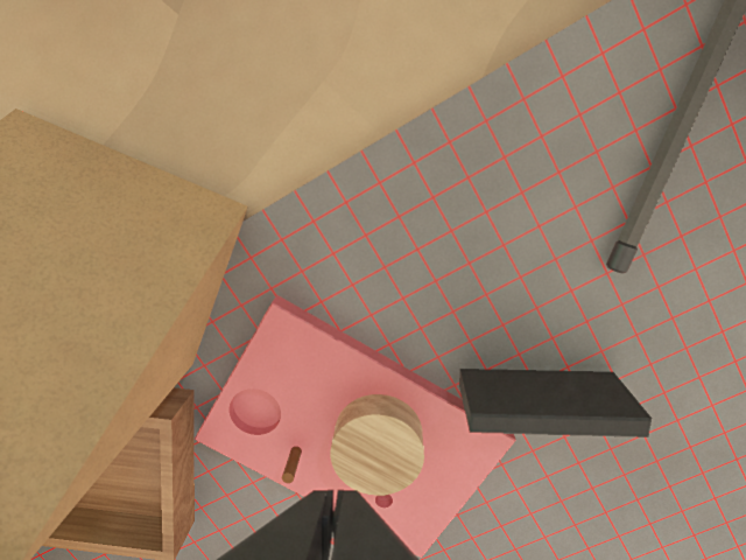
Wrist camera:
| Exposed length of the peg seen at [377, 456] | 1.5 centimetres |
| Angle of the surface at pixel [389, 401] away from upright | 1° |
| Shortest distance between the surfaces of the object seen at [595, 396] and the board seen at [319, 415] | 0.5 centimetres |
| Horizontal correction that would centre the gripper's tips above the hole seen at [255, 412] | 3.8 centimetres |
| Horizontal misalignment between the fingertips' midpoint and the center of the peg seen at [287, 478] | 3.0 centimetres |
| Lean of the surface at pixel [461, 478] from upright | 90° |
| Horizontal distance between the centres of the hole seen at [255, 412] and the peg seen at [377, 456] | 4.9 centimetres |
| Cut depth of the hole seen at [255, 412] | 0.5 centimetres |
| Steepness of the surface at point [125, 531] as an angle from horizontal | 90° |
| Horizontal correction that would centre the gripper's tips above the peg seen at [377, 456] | 1.5 centimetres |
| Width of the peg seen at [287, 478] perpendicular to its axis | 0.5 centimetres |
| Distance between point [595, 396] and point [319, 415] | 10.1 centimetres |
